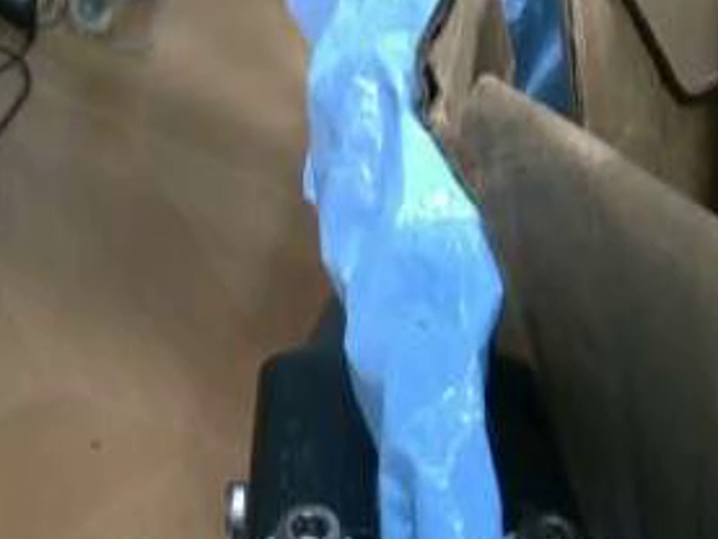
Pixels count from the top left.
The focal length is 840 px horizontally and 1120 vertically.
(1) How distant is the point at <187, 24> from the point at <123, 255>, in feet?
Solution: 1.4 feet
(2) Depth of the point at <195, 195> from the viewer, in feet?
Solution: 4.0 feet
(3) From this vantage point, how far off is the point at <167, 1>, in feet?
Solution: 4.7 feet
